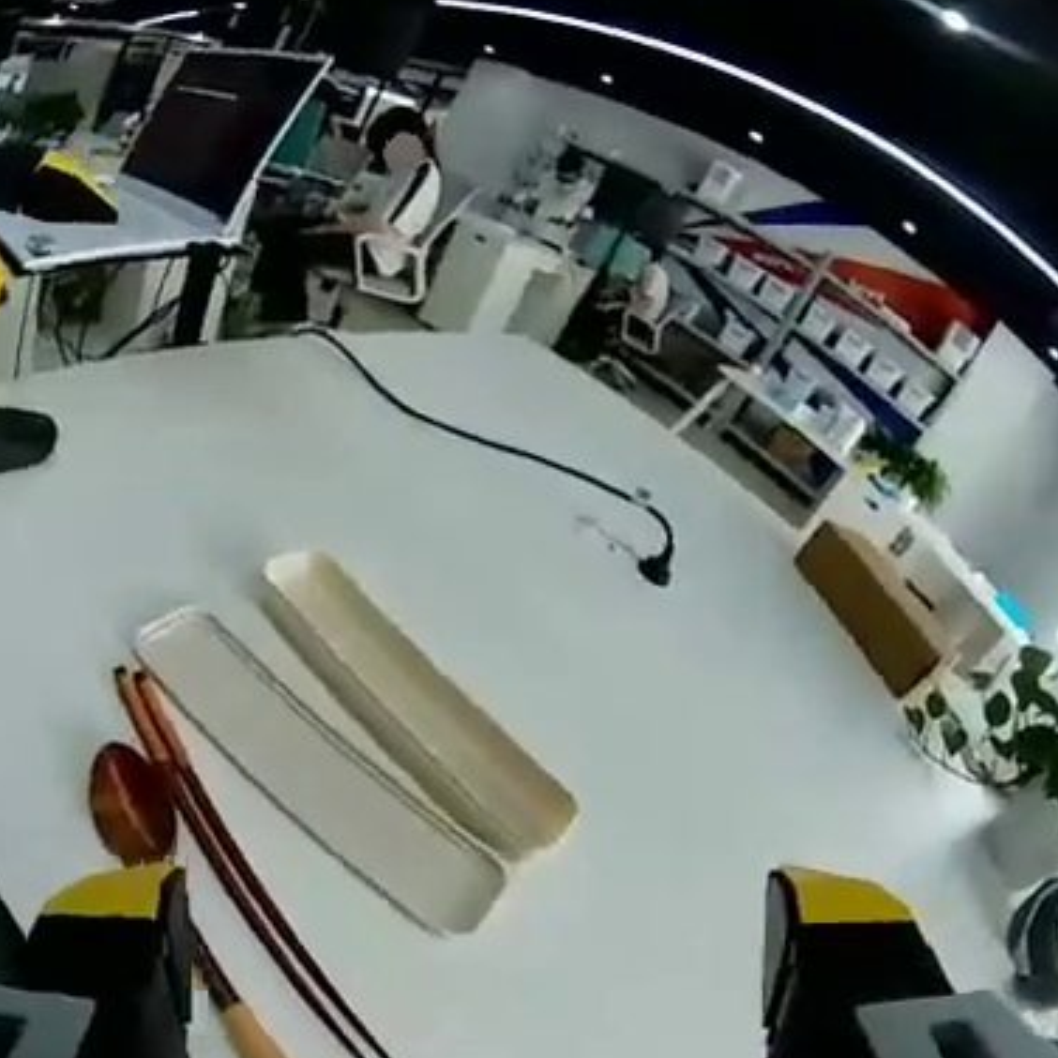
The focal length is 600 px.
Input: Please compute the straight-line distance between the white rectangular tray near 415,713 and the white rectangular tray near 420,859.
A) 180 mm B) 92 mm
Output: B
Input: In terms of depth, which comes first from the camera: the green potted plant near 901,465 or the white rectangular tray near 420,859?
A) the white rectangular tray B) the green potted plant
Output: A
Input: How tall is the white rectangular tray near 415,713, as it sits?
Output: 18 mm
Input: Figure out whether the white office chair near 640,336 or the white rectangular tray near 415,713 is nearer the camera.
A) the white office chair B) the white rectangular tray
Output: B
